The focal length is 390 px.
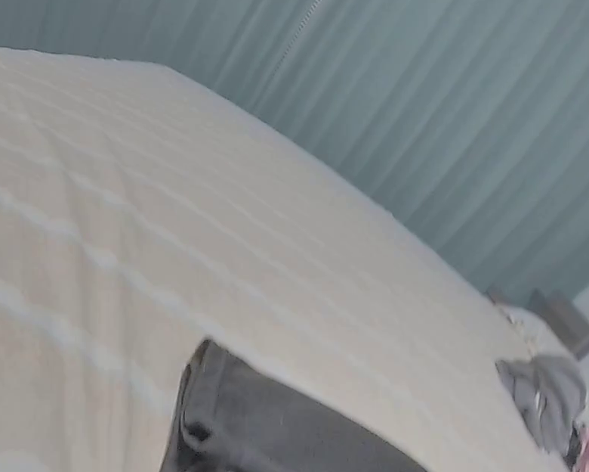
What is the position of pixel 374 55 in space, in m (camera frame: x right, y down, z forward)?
(0.331, -0.697, 1.584)

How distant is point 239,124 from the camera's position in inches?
40.51

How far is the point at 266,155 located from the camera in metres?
0.846

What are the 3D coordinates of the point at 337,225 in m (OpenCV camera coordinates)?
(0.073, -0.018, 0.710)

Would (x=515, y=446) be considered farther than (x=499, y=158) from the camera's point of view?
No

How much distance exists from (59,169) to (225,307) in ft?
0.587

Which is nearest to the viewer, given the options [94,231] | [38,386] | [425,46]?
[38,386]

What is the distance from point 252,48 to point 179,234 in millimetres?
1462

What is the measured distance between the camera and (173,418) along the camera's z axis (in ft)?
0.553

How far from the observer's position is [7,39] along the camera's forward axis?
152.6 cm

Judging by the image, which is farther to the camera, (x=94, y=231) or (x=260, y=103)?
(x=260, y=103)

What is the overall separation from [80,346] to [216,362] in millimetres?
78

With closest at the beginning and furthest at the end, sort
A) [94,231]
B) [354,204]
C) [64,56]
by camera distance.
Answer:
[94,231]
[64,56]
[354,204]

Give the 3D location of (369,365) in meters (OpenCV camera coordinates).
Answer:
(0.073, 0.114, 0.359)

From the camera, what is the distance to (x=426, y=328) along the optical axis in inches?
23.10

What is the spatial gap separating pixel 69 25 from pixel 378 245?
5.318ft

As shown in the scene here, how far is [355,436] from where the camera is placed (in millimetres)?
234

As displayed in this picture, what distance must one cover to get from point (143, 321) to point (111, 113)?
1.298ft

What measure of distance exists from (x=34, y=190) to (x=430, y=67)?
1.643 m

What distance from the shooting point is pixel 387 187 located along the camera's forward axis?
5.728 ft

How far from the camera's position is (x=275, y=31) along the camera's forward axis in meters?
1.563

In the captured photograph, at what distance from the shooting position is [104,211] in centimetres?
28.0

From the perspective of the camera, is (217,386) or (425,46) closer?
(217,386)
